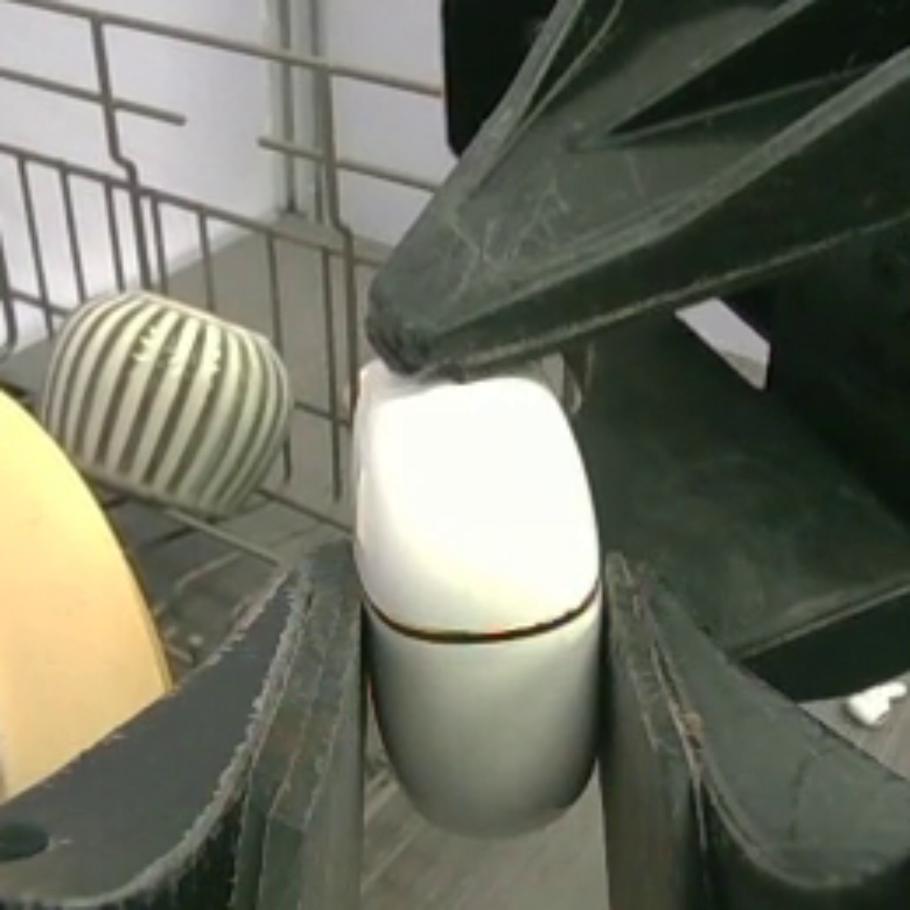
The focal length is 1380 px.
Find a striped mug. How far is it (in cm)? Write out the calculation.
Pixel: (169, 397)
Edge pixels: (51, 361), (282, 445)
Size in pixels = √((282 - 51)² + (445 - 361)²) = 246 px
True size ≈ 9.5 cm
Depth = focal length × true size / size in pixels = 1380 × 9.5 / 246 = 53.3 cm
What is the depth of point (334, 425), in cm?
72.8
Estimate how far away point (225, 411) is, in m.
0.531
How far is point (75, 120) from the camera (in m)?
0.814
